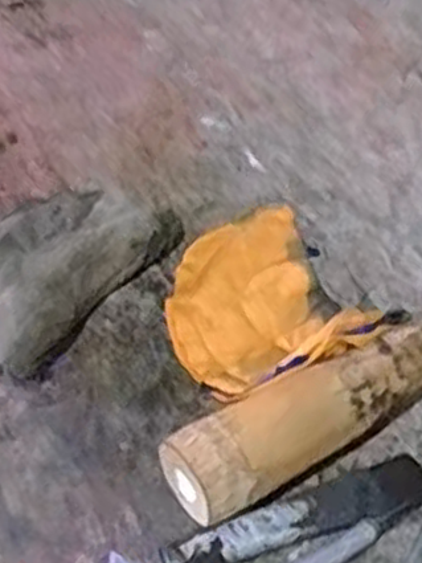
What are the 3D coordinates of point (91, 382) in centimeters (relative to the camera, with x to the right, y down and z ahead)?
(-7.3, 6.1, 54.7)

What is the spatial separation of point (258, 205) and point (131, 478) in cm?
22.7

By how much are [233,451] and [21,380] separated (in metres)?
0.146

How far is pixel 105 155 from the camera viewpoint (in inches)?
26.68

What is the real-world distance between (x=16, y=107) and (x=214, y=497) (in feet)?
1.233

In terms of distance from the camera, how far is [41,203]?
0.621m

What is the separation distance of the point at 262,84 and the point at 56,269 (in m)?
0.288

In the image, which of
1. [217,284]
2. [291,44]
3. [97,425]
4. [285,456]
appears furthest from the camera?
[291,44]

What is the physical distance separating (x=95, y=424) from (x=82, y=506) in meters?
0.051

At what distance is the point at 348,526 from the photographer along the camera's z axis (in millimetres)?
497

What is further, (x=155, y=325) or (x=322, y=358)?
(x=155, y=325)

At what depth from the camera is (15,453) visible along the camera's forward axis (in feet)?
1.685

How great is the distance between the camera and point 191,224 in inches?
25.09

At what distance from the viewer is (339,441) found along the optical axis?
499 millimetres

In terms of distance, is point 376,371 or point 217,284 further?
point 217,284

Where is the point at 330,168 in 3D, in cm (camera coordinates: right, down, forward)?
(9.2, -8.7, 68.5)

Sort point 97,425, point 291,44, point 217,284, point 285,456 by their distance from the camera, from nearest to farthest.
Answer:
point 285,456 < point 97,425 < point 217,284 < point 291,44

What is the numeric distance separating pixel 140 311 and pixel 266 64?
0.289 m

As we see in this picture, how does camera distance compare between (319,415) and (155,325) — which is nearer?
(319,415)

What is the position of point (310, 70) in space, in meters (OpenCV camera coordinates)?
(0.086, -0.183, 0.763)

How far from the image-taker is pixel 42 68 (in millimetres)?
727

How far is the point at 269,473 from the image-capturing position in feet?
1.569

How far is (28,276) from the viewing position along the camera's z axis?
0.557 meters
